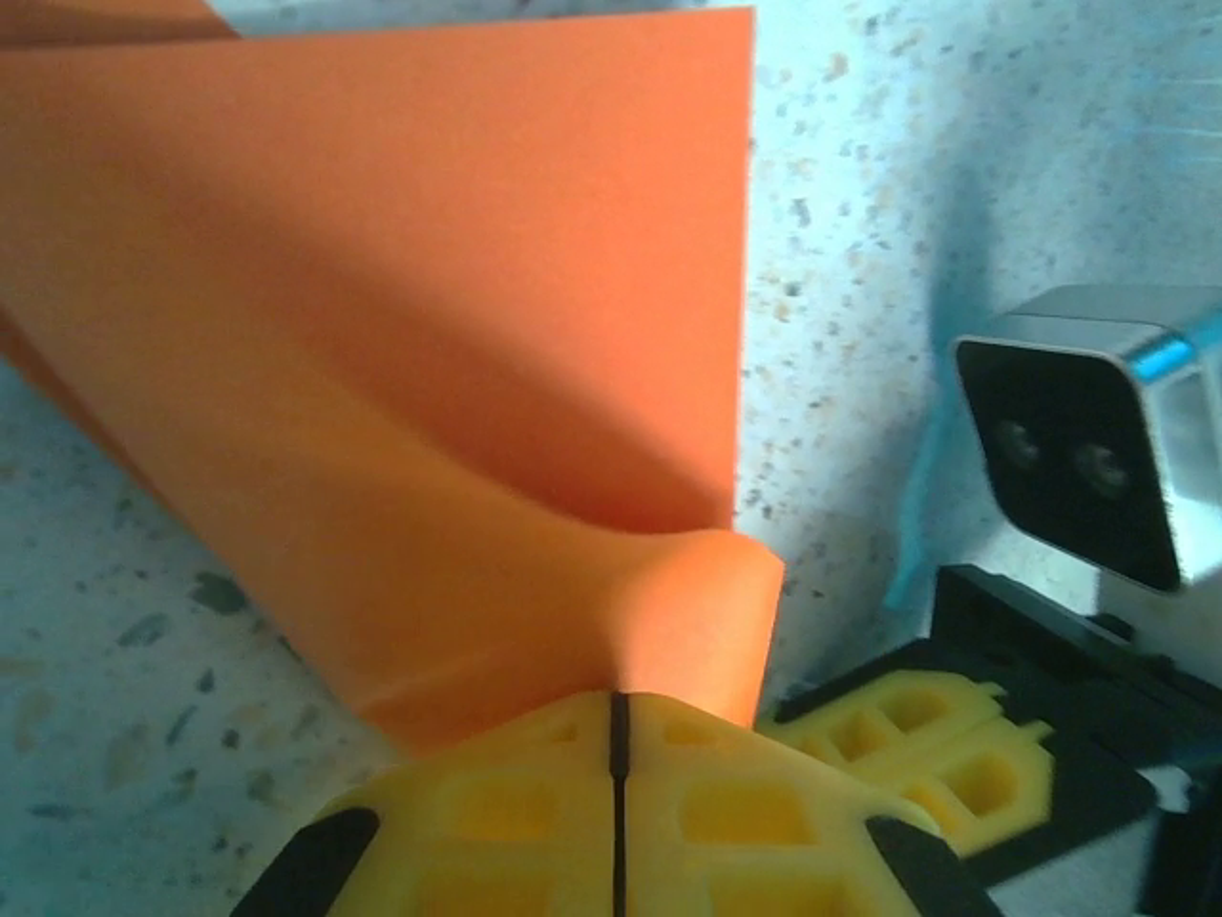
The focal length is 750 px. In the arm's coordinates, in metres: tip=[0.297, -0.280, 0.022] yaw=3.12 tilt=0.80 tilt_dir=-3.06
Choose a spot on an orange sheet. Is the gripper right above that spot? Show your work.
Orange sheet: at (350, 281)
Where the gripper would land: (570, 694)
Gap right in the image ≈ -0.025 m
Gap up in the image ≈ 0.058 m
Image right, in the arm's axes = (cos(yaw), sin(yaw)) = (cos(3.12), sin(3.12)) = (-1.000, 0.022)
Image up, in the arm's axes = (-sin(yaw), cos(yaw)) = (-0.022, -1.000)
Move = gap right · image right + gap up · image up = -0.025 · (-1.000, 0.022) + 0.058 · (-0.022, -1.000) = (0.024, -0.059) m
Goal = tip + move = (0.297, -0.280) + (0.024, -0.059) = (0.321, -0.339) m
Length of the move = √(0.024² + (-0.059)²) = 0.064 m
Lined up (within 0.02 m)? 0.064 ≥ 0.02, so no
